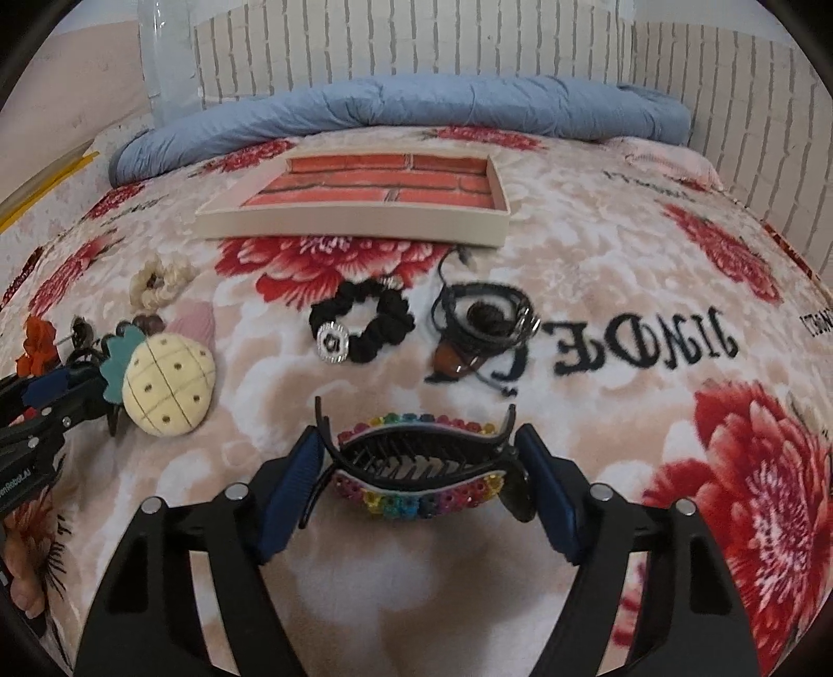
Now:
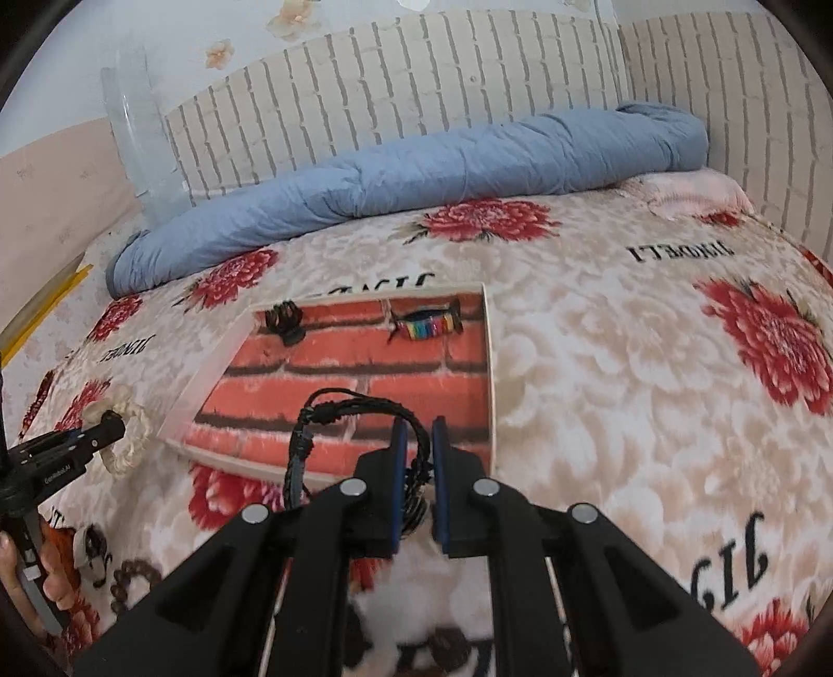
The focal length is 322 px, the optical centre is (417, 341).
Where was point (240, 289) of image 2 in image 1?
[261, 160]
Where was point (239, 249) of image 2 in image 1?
[255, 139]
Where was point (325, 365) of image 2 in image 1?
[359, 183]
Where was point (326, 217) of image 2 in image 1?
[344, 120]
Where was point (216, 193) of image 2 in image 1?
[229, 100]
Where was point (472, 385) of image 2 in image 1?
[481, 199]
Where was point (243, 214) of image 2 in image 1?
[266, 109]
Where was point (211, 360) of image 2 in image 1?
[250, 178]
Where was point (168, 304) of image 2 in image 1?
[179, 178]
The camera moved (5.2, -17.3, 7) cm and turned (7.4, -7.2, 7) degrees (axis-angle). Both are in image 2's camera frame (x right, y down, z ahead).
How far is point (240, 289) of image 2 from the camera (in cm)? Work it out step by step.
In image 1: (261, 160)
Lens distortion: too large to triangulate
Estimated depth ~ 57.3 cm
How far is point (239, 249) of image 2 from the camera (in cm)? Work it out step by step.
In image 1: (255, 139)
Lens distortion: too large to triangulate
Estimated depth ~ 72.8 cm
